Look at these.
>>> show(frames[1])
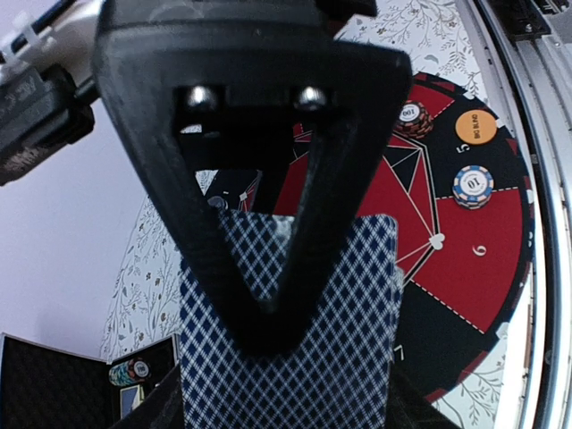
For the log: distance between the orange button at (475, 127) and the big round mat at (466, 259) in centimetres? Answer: About 14.8cm.
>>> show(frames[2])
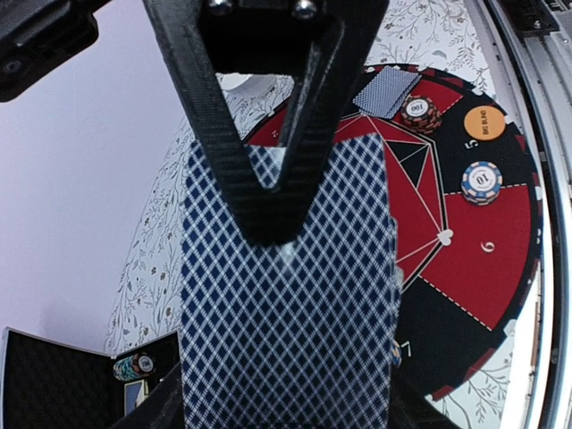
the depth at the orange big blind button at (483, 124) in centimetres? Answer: About 27.5cm.
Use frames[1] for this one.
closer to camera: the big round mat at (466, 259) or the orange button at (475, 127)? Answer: The big round mat.
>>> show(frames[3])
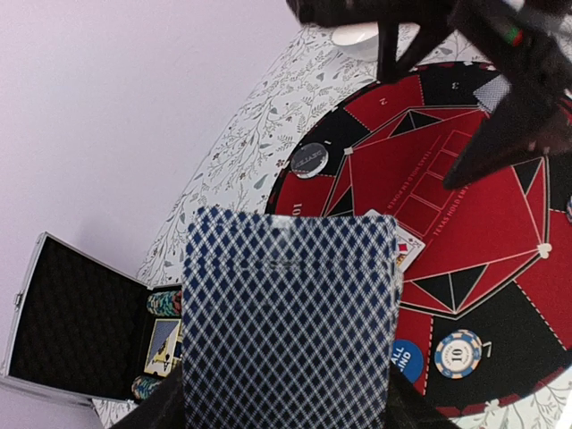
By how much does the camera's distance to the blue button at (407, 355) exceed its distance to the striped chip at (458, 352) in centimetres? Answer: About 3.9cm.
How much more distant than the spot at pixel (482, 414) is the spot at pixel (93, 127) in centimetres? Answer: About 28.9cm.
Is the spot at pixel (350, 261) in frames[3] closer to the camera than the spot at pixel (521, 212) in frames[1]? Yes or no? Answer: Yes.
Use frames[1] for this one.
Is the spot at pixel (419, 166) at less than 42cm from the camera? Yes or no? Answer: Yes.
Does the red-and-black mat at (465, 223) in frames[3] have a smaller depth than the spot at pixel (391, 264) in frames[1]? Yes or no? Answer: No.
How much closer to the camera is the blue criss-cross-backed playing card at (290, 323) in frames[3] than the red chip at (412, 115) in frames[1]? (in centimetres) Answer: 24.6cm.
